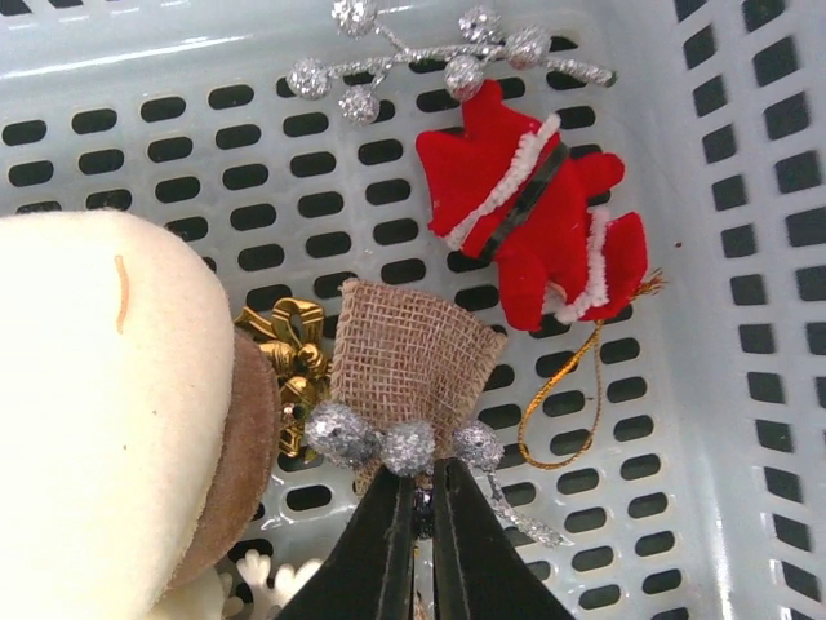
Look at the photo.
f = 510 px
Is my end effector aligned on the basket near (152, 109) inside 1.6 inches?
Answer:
No
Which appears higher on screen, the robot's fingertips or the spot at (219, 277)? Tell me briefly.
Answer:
The spot at (219, 277) is higher in the picture.
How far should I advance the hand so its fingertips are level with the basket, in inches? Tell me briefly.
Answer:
Roughly 2 inches.
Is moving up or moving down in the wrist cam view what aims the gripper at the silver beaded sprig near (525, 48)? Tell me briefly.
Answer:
Looks like up.
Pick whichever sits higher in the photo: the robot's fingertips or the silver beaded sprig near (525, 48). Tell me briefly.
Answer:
In the photo, the silver beaded sprig near (525, 48) appears higher than the robot's fingertips.
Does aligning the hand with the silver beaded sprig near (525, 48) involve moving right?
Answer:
Yes
